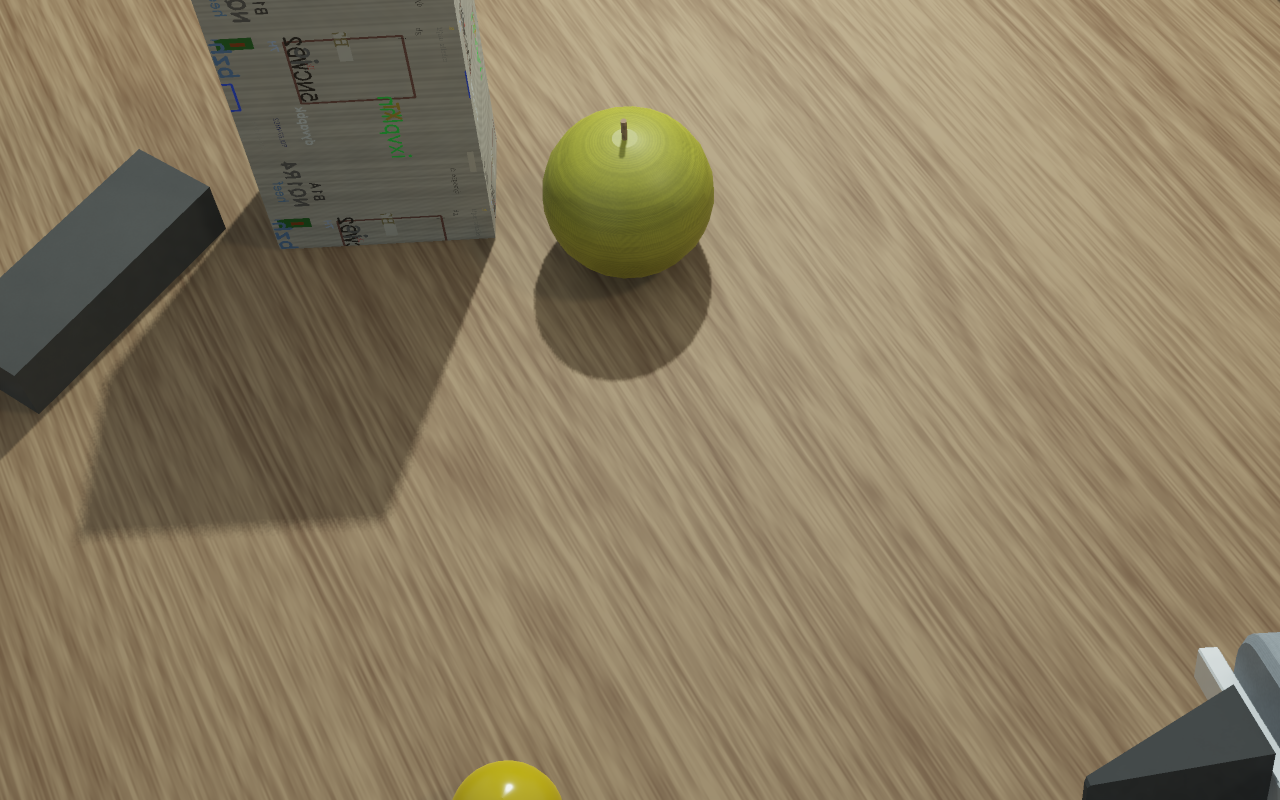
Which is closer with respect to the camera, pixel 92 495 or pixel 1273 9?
pixel 92 495

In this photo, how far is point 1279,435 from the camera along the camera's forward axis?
2.104ft

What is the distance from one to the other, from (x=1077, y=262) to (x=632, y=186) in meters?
0.200

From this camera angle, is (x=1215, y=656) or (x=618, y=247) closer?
(x=1215, y=656)

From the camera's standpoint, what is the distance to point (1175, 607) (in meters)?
0.602

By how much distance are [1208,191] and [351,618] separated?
1.365 ft

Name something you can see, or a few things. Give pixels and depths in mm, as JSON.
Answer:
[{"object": "block", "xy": [98, 274], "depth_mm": 672}]

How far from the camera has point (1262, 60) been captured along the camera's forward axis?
29.69 inches

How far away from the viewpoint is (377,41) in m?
0.610

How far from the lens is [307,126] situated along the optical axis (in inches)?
25.49

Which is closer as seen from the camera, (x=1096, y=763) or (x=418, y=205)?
(x=1096, y=763)

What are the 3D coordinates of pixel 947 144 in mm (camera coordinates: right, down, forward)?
(141, -117, 733)

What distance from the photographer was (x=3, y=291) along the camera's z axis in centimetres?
66.9

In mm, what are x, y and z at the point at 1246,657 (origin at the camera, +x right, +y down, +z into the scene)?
(162, 69, 427)

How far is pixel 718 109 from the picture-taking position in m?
0.750

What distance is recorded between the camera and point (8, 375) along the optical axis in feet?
2.132

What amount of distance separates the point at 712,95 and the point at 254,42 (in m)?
0.233

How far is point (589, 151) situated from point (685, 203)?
0.044 metres
